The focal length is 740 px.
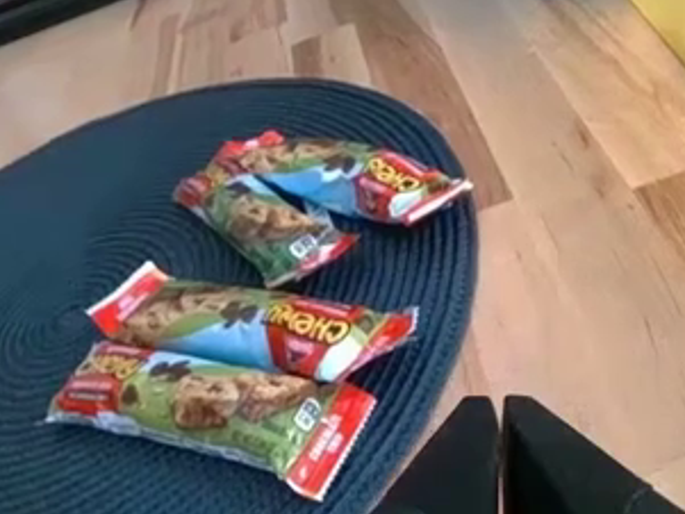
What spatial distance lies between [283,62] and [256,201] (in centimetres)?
17.4

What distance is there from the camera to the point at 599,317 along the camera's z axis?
256mm

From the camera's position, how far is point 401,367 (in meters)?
0.27

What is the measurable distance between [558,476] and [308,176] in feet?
0.90

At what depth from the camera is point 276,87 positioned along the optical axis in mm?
458

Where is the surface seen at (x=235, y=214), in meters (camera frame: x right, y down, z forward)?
(-0.045, -0.018, 0.341)

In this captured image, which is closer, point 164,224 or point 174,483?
point 174,483

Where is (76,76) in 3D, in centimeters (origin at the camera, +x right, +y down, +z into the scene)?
(-19.1, -13.0, 58.0)

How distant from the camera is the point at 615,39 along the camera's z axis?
381 millimetres

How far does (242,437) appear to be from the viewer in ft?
0.82

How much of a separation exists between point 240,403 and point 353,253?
9.0cm

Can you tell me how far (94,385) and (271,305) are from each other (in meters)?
0.07

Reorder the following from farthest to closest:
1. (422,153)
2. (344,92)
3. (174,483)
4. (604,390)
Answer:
(344,92), (422,153), (174,483), (604,390)

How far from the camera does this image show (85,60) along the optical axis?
600mm

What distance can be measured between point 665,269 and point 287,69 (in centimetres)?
28.3

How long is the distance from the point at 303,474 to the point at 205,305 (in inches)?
3.42

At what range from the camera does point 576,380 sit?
240 millimetres

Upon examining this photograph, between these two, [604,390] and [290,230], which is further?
[290,230]

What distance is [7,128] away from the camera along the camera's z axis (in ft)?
1.80

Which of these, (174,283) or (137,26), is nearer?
(174,283)

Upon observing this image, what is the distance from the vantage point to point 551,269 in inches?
11.04

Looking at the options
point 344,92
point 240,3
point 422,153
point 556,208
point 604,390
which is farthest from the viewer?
point 240,3

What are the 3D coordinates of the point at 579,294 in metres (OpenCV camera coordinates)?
(0.084, 0.013, 0.267)
